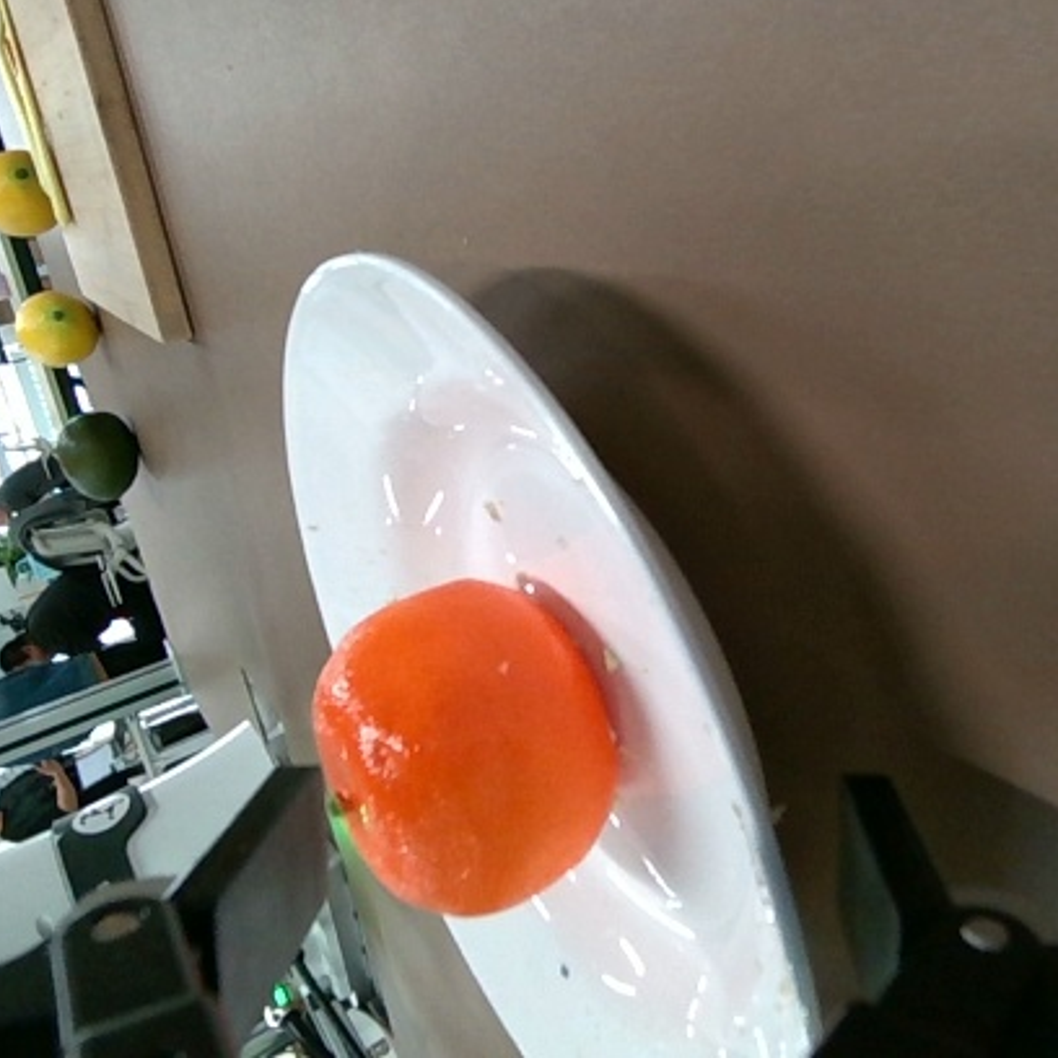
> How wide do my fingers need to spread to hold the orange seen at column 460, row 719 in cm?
roughly 5.9 centimeters
